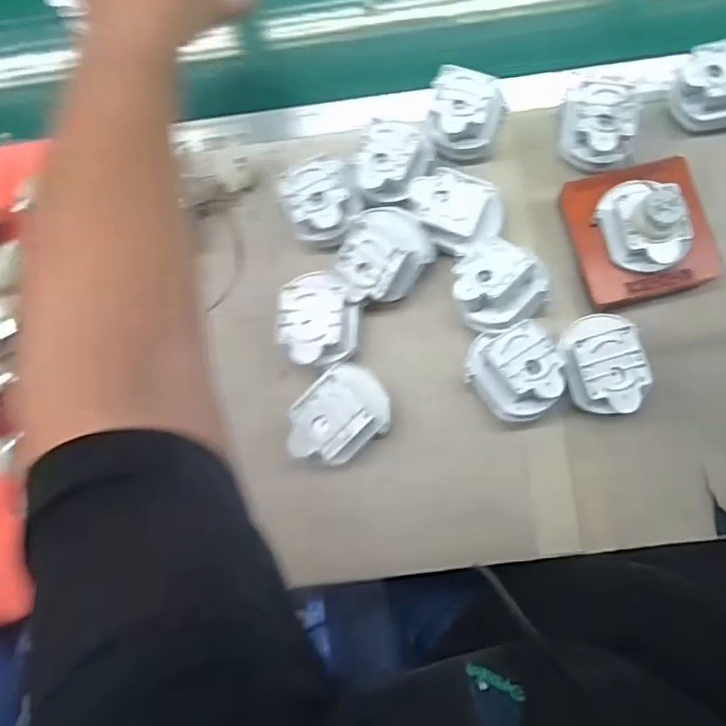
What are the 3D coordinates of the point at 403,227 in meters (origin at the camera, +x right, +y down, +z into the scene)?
(0.033, -0.101, 0.392)

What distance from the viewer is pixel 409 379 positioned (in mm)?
428

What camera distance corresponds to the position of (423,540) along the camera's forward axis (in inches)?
15.62

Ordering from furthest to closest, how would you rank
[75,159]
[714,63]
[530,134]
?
[530,134] → [714,63] → [75,159]

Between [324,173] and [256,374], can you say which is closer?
[324,173]

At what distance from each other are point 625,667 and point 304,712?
0.145 metres

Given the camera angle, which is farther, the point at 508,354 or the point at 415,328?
the point at 415,328

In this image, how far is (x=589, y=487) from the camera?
397mm

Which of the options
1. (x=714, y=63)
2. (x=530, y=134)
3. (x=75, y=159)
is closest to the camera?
(x=75, y=159)

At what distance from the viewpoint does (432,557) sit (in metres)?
0.391

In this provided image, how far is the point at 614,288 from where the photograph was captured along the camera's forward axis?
14.71 inches

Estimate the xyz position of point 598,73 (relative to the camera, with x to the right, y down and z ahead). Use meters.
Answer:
(0.206, -0.250, 0.416)

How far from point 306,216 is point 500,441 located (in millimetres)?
224

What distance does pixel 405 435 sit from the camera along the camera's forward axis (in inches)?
16.64

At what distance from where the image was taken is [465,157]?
0.423 meters

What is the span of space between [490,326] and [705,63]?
0.262 meters

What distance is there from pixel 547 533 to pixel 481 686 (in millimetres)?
165

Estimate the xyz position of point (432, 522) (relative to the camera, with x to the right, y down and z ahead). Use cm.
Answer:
(5.4, 11.1, 40.0)

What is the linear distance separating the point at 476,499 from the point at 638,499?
12.0 cm

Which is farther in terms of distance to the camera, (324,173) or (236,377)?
(236,377)

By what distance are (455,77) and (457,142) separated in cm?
4.9

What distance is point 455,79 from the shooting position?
0.389 m

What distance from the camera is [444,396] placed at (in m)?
0.420
